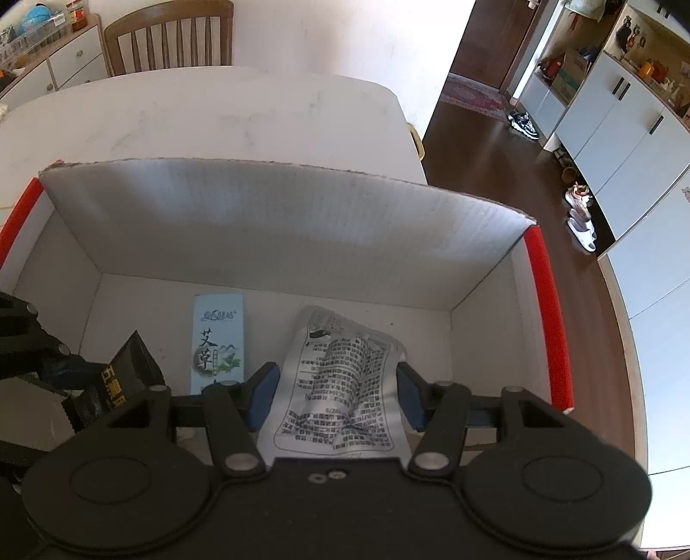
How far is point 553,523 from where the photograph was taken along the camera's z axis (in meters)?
0.03

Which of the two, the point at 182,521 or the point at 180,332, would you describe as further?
the point at 180,332

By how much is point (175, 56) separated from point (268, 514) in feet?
4.14

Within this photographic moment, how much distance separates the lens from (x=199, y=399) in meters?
0.08

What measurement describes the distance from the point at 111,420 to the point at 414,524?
2.94 inches

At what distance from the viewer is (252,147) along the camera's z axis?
289 mm

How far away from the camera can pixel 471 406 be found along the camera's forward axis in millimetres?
83

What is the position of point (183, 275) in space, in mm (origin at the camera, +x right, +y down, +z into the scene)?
(-108, -13, 200)

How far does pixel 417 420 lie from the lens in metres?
0.10

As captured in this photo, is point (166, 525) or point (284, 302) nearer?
point (166, 525)

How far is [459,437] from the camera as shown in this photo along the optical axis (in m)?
0.07

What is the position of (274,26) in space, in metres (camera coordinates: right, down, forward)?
(-0.232, -0.919, 0.785)

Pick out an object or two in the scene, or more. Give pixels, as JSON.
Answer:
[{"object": "pale marbled desk", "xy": [215, 116]}, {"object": "silver pouch", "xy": [345, 387]}]

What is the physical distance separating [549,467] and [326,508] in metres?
0.04

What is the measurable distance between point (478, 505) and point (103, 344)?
225 millimetres

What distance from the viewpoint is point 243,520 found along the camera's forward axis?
0.135ft

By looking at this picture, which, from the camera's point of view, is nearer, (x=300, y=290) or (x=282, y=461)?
(x=282, y=461)

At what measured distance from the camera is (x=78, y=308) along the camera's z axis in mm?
170
